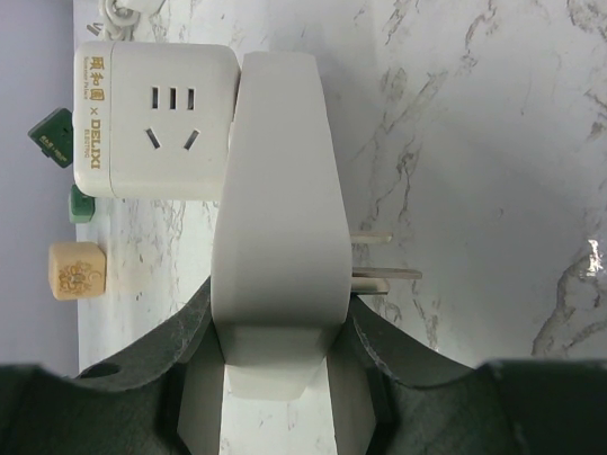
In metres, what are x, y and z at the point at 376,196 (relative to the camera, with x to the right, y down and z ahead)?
(0.028, -0.012, 0.172)

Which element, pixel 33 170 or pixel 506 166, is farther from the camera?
pixel 33 170

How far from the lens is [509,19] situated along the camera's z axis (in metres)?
0.129

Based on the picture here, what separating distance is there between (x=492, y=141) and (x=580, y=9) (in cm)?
3.9

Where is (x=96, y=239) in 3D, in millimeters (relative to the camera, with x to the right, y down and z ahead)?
(-273, 16, 568)

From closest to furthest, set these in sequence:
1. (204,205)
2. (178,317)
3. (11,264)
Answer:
(178,317), (204,205), (11,264)

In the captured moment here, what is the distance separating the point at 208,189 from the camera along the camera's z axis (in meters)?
0.159

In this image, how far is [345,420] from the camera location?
0.346ft

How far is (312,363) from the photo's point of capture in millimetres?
131

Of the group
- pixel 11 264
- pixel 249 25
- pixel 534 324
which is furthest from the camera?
pixel 11 264

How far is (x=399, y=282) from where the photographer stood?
0.537 ft

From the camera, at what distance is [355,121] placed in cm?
18.1

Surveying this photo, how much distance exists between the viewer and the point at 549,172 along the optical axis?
121mm

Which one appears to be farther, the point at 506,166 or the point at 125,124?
the point at 125,124

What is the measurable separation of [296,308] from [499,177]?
7.6 centimetres

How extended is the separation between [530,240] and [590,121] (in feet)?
0.112

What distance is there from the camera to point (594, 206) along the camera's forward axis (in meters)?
0.113

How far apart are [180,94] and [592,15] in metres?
0.123

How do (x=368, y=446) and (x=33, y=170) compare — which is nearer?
(x=368, y=446)

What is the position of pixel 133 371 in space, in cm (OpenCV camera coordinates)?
(-2.8, 2.4, 7.1)

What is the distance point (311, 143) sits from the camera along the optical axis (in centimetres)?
12.7

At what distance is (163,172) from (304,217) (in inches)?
2.96

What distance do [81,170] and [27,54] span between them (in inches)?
28.27
